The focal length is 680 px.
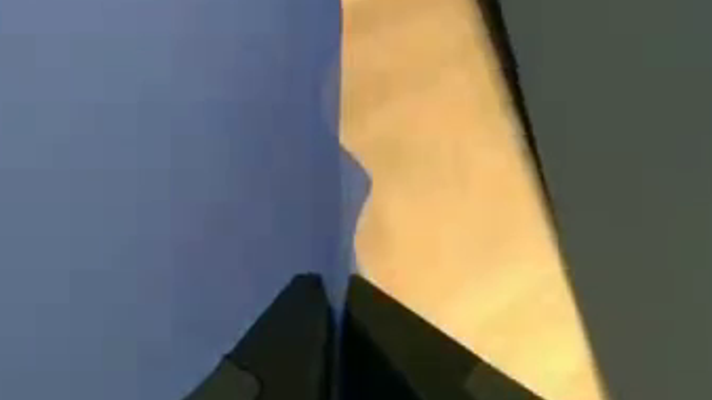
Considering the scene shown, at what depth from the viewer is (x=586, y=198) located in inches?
11.80

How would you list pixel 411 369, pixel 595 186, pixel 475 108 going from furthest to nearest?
pixel 595 186, pixel 475 108, pixel 411 369

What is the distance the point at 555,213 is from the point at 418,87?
0.084 meters

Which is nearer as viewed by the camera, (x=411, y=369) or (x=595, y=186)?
(x=411, y=369)

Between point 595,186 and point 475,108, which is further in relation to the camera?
point 595,186

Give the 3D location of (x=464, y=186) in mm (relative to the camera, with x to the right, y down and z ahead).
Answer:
(40, -5, 270)

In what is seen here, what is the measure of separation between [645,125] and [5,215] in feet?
0.842

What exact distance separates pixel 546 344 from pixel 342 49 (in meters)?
0.155

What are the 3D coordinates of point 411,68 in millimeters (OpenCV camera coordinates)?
(19, -47, 250)

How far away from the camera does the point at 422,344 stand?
0.081 metres

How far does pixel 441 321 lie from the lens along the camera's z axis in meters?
0.274

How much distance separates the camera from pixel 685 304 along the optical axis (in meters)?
0.339

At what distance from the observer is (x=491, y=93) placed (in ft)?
0.881

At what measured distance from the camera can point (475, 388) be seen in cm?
7.0

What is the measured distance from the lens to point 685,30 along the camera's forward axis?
31.1 cm

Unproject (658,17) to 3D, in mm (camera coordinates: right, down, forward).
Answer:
(123, -76, 302)

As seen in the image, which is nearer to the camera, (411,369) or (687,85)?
(411,369)

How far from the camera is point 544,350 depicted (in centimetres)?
30.3

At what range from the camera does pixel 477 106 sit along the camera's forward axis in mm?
266

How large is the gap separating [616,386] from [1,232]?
0.269 meters

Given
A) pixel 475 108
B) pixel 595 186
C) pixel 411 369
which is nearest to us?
pixel 411 369

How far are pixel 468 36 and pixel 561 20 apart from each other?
4.3cm

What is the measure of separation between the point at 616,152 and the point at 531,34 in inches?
2.61
